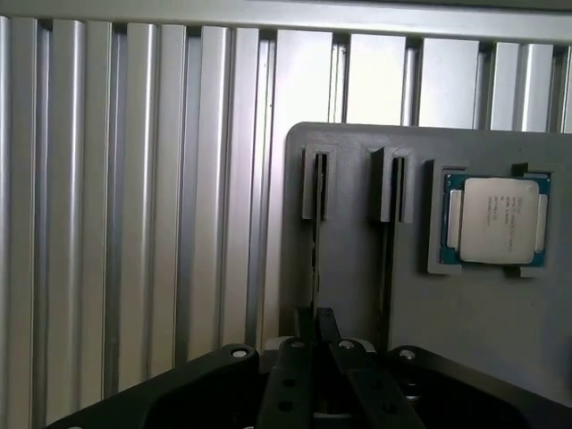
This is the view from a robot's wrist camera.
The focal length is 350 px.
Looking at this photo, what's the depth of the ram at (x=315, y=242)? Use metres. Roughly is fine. 0.18 metres
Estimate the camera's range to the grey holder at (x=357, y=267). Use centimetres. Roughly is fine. 19 centimetres
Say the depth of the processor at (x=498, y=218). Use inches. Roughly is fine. 7 inches
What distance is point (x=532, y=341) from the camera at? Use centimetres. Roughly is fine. 19 centimetres
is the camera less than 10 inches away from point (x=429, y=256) Yes
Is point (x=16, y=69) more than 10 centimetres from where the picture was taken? Yes
